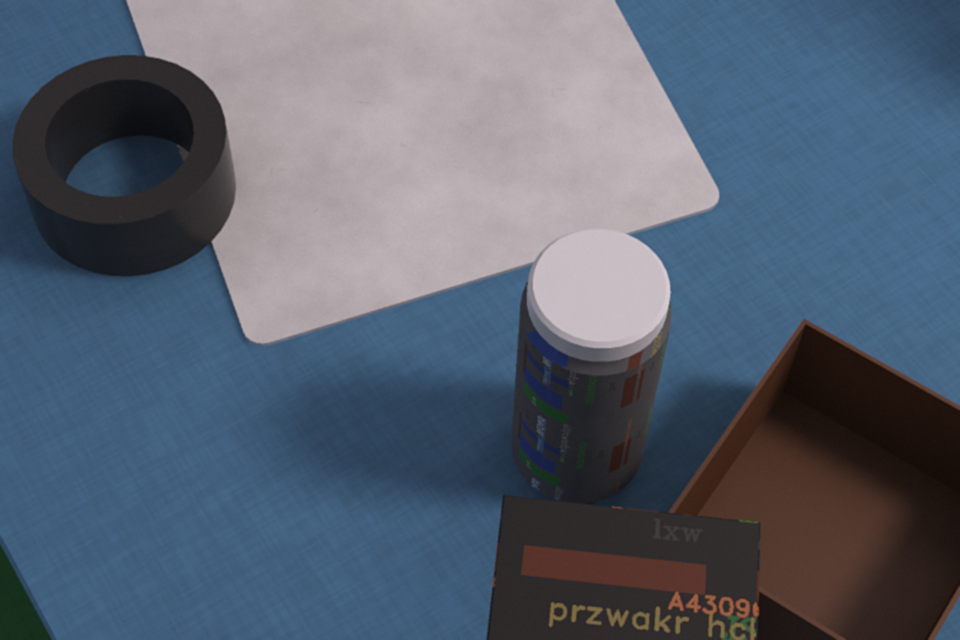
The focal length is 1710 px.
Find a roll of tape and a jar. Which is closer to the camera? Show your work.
Roll of tape: at (108, 115), depth: about 92.1 cm
Jar: at (588, 363), depth: about 71.7 cm
Comparison: 71.7 < 92.1
Answer: jar
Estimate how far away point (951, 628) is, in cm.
79.9
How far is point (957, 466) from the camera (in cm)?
81.7
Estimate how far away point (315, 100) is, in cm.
95.5
